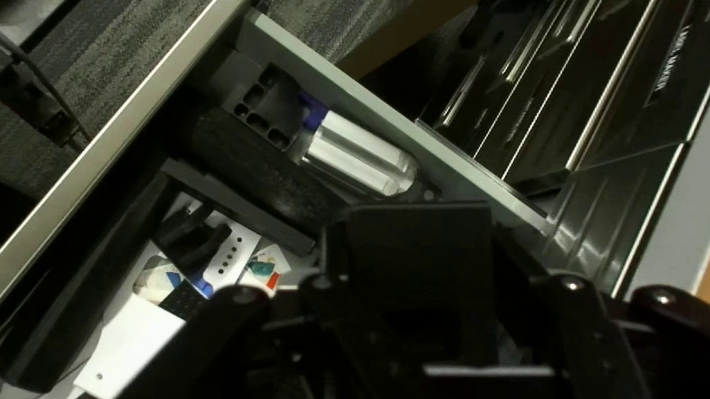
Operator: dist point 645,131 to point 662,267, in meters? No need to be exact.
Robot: 0.10 m
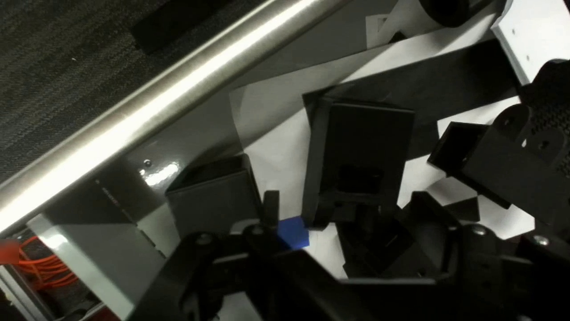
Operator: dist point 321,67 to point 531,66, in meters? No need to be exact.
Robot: 0.12 m
